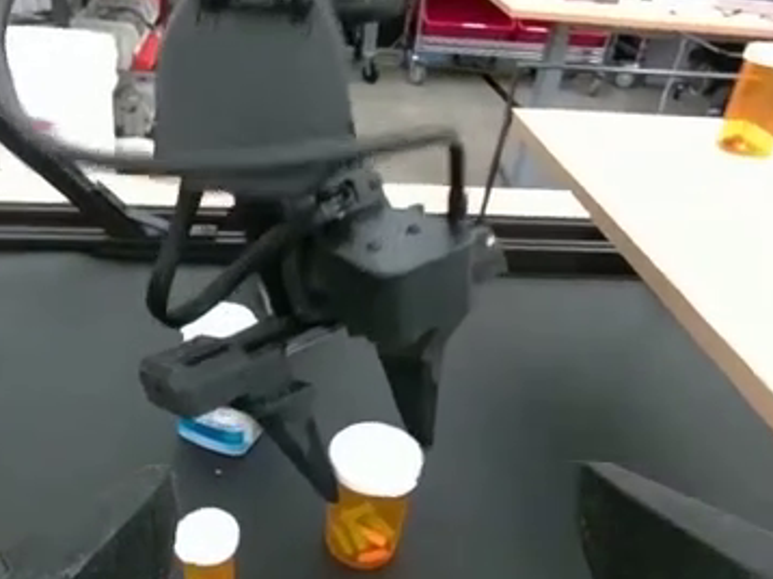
The white bottle located at x=225, y=431 right of the gripper?
a) Yes
b) No

b

Fingertips to the white cap located at x=374, y=450, what's the distance?
a) 238 mm
b) 489 mm

a

